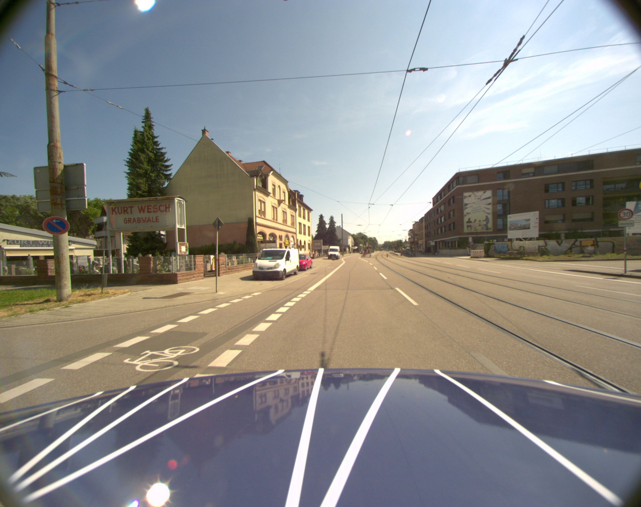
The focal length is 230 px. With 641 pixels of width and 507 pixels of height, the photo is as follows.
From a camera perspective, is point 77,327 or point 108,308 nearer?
point 77,327

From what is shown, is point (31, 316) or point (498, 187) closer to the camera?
point (31, 316)

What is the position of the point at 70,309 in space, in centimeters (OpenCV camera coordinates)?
(-781, 165, 700)

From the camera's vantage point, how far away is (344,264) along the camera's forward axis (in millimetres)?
28258

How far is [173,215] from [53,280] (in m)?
7.48

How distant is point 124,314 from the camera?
6.42 metres

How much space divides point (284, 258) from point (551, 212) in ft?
177

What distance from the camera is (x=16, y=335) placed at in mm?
4990

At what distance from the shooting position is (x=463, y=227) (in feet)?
155

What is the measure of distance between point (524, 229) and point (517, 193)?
75.5 feet

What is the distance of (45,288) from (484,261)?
36.5 meters

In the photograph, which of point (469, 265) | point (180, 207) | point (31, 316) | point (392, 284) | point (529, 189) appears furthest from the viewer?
point (529, 189)

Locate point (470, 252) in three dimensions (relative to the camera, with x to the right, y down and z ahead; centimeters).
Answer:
(2625, -71, 3973)

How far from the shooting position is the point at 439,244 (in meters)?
67.0

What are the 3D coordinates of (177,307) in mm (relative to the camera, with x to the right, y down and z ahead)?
(-4661, 1649, 7259)

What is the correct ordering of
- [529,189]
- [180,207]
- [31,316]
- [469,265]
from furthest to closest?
1. [529,189]
2. [469,265]
3. [180,207]
4. [31,316]

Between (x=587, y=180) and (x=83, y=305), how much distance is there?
219ft

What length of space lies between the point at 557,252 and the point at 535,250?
1994 millimetres

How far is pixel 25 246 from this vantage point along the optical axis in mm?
17024

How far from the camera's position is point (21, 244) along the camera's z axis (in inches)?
664

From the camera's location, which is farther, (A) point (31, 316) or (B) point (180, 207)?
(B) point (180, 207)

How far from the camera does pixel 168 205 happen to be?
1217 cm

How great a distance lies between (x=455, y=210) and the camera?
51.0 m
